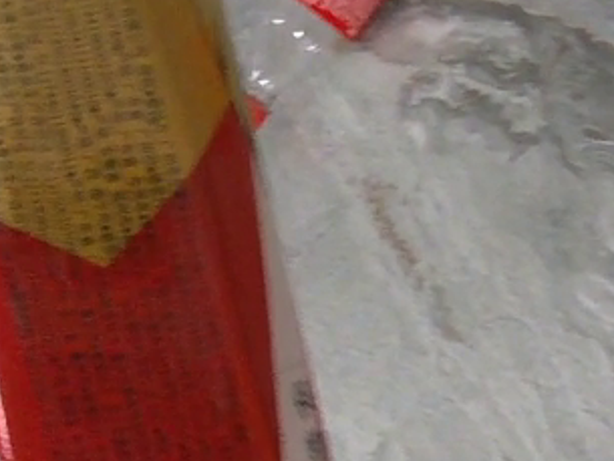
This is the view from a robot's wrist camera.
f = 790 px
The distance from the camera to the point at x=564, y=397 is 30.3 cm.
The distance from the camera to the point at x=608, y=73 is 34.9 cm.
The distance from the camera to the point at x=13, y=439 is 11.4 cm.
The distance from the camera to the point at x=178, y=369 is 12.1 cm.
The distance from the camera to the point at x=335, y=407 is 39.3 cm.
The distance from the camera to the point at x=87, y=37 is 11.9 cm.
